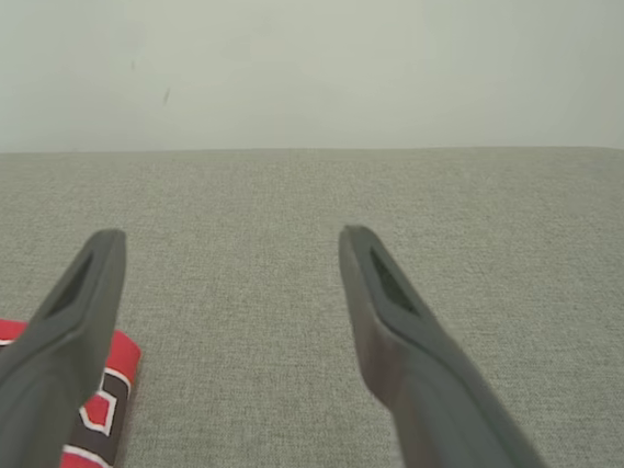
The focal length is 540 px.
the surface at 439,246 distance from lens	32.7cm
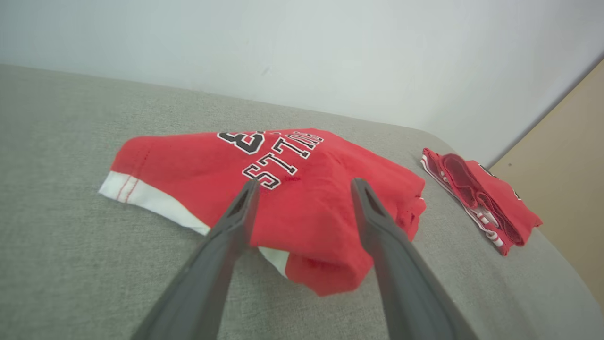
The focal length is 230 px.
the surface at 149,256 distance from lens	13.7cm
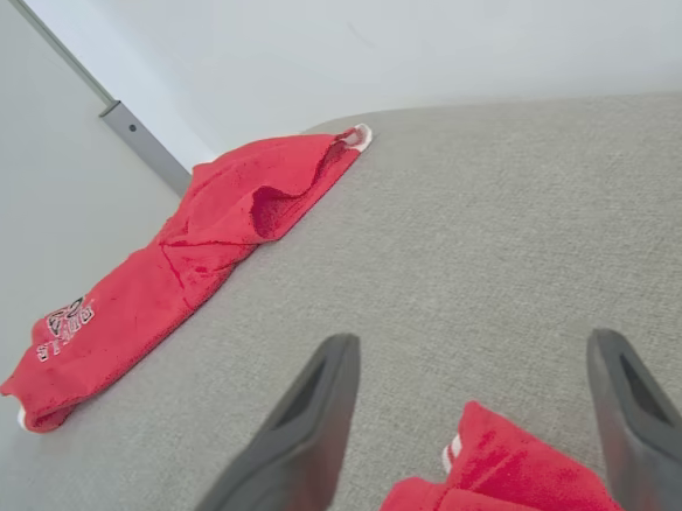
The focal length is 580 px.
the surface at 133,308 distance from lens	48.3cm
